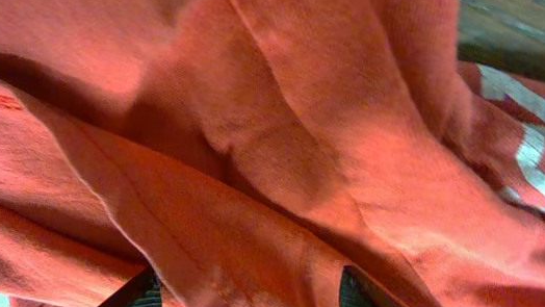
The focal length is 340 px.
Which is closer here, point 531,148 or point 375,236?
point 531,148

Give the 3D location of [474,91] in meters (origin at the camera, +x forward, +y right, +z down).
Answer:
(0.098, 0.056, -0.017)

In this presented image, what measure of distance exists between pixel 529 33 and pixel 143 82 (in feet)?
0.358

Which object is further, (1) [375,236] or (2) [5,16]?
(1) [375,236]

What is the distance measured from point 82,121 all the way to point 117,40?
1.13 inches

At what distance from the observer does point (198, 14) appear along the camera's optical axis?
0.288ft

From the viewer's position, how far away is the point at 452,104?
0.094 meters

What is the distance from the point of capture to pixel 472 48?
0.100m

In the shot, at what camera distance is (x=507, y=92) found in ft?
0.319

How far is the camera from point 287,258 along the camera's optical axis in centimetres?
11.3

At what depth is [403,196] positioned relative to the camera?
0.103 m

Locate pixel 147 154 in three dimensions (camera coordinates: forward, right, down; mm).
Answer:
(102, -39, 0)

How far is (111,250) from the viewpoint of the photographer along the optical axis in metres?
0.117

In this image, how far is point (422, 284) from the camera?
0.419 ft

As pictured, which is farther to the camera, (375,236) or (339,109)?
(375,236)

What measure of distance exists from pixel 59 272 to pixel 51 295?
13 millimetres

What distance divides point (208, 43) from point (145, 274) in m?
0.063

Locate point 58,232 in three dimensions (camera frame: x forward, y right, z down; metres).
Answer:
(0.114, -0.076, 0.028)

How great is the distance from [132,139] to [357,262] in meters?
0.088

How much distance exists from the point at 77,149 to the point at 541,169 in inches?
5.19

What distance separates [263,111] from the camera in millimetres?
101
